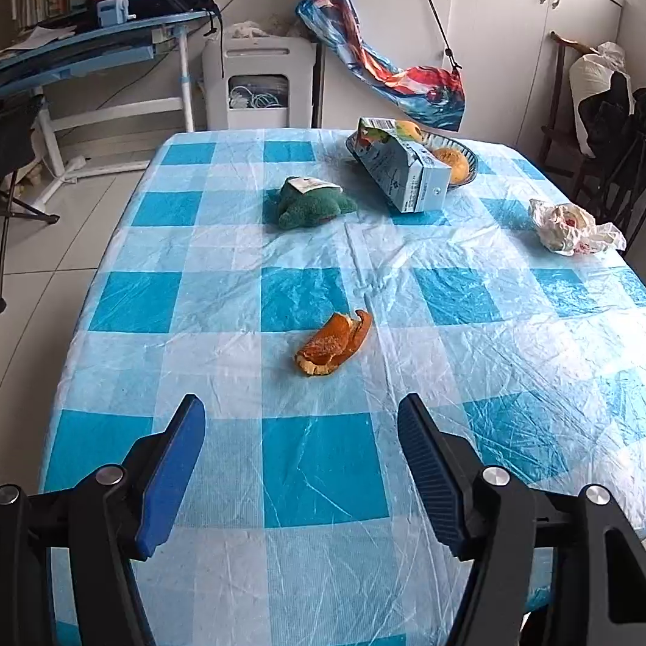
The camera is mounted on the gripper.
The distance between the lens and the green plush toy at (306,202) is 27.6 centimeters.
